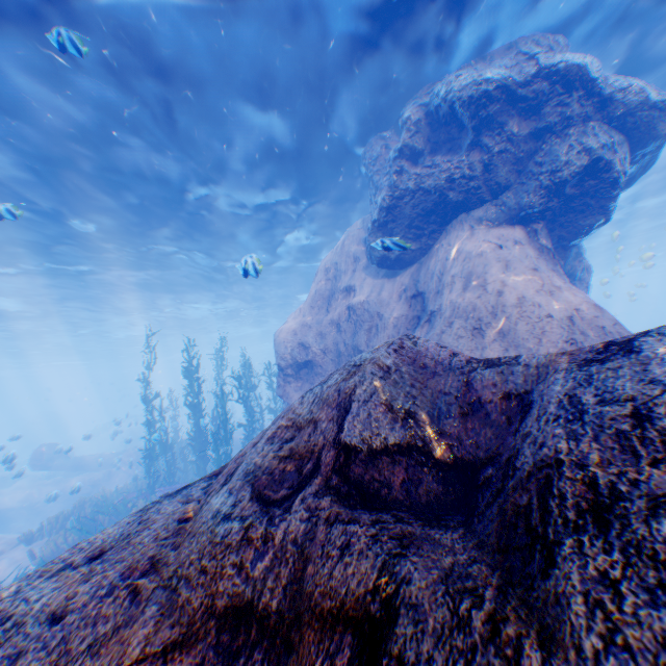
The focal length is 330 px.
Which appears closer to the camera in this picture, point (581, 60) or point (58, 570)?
point (58, 570)

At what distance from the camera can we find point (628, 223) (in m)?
24.5

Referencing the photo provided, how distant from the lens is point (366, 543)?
1.62m

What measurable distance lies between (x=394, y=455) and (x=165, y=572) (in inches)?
62.9

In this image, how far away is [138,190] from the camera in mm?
11875

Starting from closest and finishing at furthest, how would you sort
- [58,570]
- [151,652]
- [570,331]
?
[151,652] → [58,570] → [570,331]

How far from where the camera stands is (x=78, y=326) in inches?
1168

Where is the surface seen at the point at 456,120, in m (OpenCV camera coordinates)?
(2.93, -5.05, 7.90)

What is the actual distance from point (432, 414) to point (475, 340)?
4.25 metres

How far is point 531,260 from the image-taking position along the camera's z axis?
23.4 feet

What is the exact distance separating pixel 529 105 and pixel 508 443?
8068mm

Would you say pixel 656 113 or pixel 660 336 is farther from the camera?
pixel 656 113

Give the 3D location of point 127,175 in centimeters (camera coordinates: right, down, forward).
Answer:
(-677, -519, 1097)

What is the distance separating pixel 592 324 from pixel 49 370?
73.8 metres

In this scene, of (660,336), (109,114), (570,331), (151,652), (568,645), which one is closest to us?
(568,645)

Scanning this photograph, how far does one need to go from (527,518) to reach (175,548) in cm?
206

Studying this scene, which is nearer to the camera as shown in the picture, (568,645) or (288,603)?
(568,645)

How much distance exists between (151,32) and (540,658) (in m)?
10.1

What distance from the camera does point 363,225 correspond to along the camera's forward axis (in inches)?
488

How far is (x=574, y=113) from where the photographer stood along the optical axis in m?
6.90

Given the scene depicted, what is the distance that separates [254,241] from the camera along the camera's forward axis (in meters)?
17.7

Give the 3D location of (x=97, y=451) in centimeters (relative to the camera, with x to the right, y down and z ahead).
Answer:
(-2491, 1248, 3519)

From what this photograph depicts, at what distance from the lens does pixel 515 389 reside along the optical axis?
248cm
